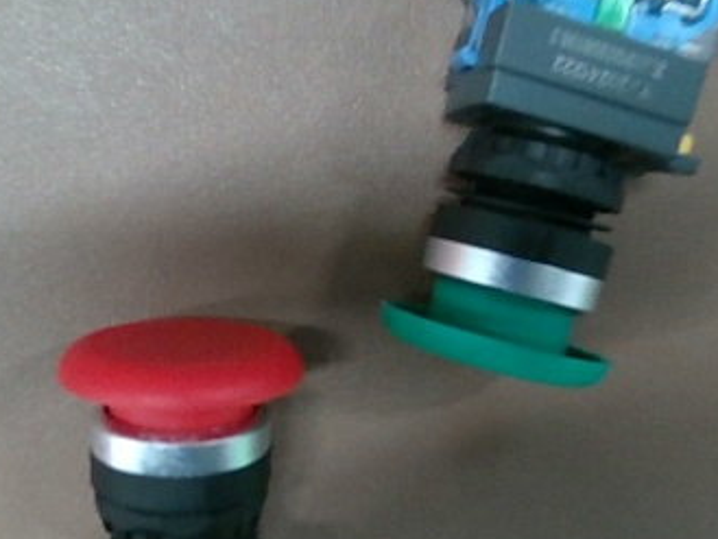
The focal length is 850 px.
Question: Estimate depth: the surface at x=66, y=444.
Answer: Roughly 6.1 in.

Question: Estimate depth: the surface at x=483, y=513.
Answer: Roughly 6.6 in.

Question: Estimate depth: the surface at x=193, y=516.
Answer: Roughly 5.1 in.

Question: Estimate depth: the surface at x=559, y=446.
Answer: Roughly 6.6 in.

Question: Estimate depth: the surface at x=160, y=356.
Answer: Roughly 5.2 in.

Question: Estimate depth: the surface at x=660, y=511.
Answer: Roughly 6.8 in.

